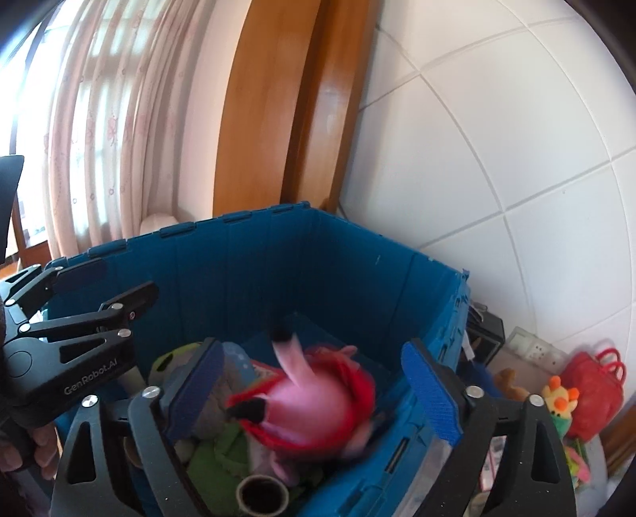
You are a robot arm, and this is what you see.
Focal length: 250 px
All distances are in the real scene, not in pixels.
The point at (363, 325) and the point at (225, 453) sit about 423 millimetres from each other.
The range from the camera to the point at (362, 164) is 613 millimetres.
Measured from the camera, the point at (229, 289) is 456 millimetres away.
